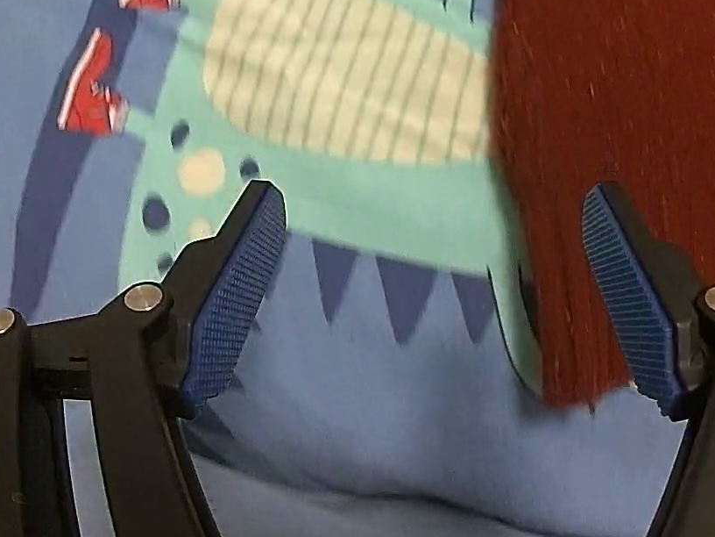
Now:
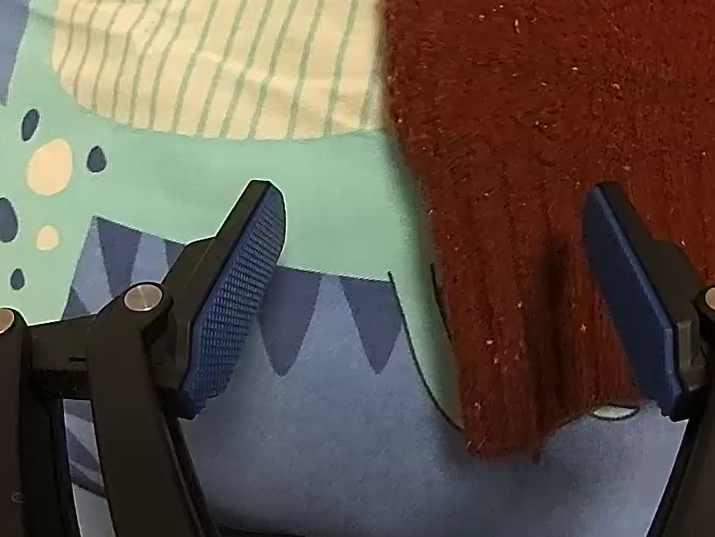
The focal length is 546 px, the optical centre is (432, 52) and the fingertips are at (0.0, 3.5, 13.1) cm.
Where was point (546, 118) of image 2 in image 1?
[609, 162]
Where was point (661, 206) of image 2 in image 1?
[687, 235]
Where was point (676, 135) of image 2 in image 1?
[702, 181]
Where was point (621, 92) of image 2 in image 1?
[663, 146]
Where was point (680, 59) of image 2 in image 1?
[708, 123]
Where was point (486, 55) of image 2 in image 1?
[569, 111]
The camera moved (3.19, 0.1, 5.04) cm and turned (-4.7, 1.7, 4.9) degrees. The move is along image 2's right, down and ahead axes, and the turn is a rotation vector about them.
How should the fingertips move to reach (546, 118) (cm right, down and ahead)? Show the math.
Match in image 1: (609, 162)
Lens distortion: too large to triangulate
Estimated depth ~ 14.7 cm
Right of the camera = (x - centre x) * depth / focal length = (546 - 432) * 14.7 / 546 = 3.1 cm
Down from the camera = (y - centre y) * depth / focal length = (118 - 52) * 14.7 / 546 = 1.8 cm
From the fingertips = (right, down, depth) - fingertips = (3.1, 1.8, 14.7) - (0.0, 3.5, 13.1) = (3.1, -1.7, 1.6) cm
Between the fingers? no
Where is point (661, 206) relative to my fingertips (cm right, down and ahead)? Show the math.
Match in image 1: (687, 235)
Lens distortion: too large to triangulate
Estimated depth ~ 14.1 cm
Right of the camera ~ 6.5 cm
Down from the camera ~ 4.4 cm
From the fingertips = (right, down, depth) - fingertips = (6.5, 4.4, 14.1) - (0.0, 3.5, 13.1) = (6.5, 0.9, 1.0) cm
Between the fingers? no
